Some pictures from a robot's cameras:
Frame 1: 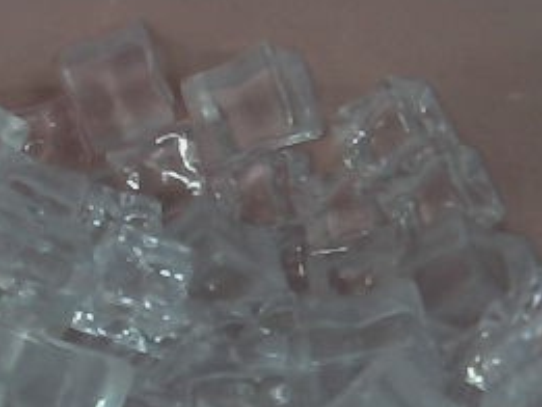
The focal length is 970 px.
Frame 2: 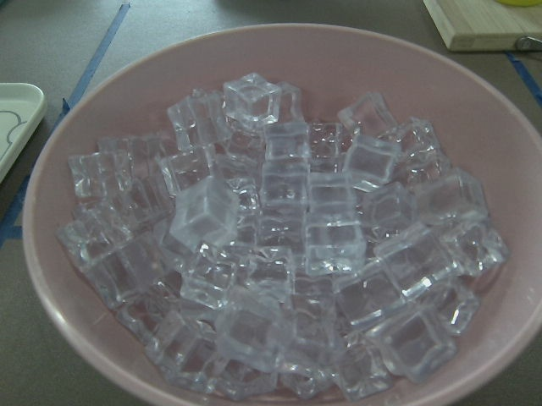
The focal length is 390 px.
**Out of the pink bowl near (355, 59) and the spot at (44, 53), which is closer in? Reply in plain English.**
Of the pink bowl near (355, 59) and the spot at (44, 53), the shallower in depth is the pink bowl near (355, 59).

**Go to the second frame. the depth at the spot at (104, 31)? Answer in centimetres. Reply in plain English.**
Seen from the camera, the spot at (104, 31) lies at a depth of 42.1 cm.

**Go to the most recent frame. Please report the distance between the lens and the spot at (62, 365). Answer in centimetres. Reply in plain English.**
Looking through the camera, the spot at (62, 365) is about 20.3 cm away.

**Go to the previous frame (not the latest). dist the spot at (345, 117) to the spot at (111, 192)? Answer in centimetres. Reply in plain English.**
Measured point to point, the spot at (345, 117) and the spot at (111, 192) are 5.7 cm apart.

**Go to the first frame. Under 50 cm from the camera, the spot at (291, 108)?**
Yes.

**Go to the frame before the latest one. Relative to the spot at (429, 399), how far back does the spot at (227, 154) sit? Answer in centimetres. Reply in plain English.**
The difference in camera distance, the spot at (227, 154) minus the spot at (429, 399), is 8.1 cm.

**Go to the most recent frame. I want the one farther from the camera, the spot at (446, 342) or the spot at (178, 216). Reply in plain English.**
Seen from the camera, of the spot at (446, 342) and the spot at (178, 216) the further one is the spot at (178, 216).

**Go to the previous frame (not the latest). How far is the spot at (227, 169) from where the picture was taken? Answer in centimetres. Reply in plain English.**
The estimated depth of the spot at (227, 169) from the camera is 22.5 cm.

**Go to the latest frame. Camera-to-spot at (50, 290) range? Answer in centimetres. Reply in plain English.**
The spot at (50, 290) has a depth from the camera of 12.1 cm.

